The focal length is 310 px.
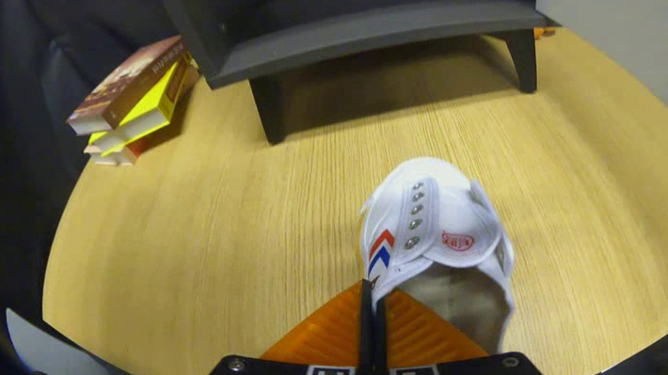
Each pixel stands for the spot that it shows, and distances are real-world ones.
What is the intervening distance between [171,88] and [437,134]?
1.379 feet

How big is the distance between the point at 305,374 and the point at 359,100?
0.36 metres

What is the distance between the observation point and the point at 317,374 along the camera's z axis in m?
0.07

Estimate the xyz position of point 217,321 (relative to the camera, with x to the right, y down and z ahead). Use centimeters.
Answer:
(-10.9, 14.1, 24.2)

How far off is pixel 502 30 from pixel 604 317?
0.31 meters

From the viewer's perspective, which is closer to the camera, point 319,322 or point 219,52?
point 319,322

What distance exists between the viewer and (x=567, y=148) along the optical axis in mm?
251

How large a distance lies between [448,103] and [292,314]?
0.31 m

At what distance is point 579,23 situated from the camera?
15.9 cm

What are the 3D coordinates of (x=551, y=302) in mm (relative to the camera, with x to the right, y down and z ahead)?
(159, 107, 176)

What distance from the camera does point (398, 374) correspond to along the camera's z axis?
0.07 metres

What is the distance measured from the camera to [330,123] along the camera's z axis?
36.4 centimetres

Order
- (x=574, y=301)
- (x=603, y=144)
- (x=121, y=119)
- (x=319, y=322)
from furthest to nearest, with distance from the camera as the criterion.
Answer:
(x=121, y=119) → (x=603, y=144) → (x=574, y=301) → (x=319, y=322)

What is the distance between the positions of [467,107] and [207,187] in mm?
328

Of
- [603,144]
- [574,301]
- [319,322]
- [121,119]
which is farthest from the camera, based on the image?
[121,119]

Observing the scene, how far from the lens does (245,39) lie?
309mm

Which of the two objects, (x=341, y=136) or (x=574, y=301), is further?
(x=341, y=136)

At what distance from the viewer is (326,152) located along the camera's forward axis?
0.34m

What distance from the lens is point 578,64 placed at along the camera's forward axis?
32.4 centimetres

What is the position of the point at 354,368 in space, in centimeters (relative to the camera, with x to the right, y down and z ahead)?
(0.4, 6.2, 7.7)

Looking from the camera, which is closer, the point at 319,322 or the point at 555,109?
the point at 319,322

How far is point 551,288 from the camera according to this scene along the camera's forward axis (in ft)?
0.60

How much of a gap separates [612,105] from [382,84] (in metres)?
0.32
